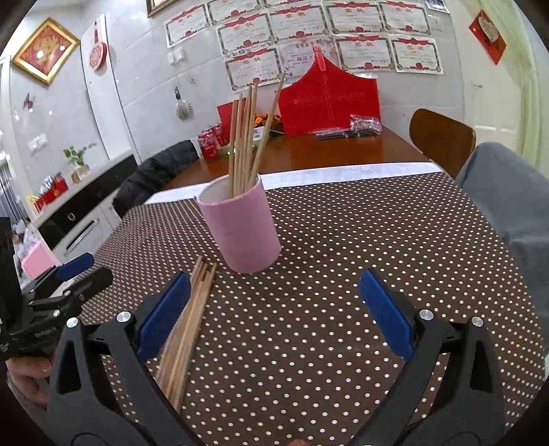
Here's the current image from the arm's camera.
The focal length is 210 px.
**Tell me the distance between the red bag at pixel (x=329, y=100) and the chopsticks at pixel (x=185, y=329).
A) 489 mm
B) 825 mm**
B

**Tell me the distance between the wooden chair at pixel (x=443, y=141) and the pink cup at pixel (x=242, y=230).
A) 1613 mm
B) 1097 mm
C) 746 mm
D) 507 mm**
C

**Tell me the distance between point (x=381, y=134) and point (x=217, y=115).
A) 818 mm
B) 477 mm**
A

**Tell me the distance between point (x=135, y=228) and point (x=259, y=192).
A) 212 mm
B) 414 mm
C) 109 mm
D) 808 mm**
B

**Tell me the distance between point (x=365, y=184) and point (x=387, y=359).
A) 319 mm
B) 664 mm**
A

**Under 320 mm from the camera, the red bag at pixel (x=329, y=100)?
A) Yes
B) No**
B

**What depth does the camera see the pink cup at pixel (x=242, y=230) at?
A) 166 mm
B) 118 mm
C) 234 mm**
C

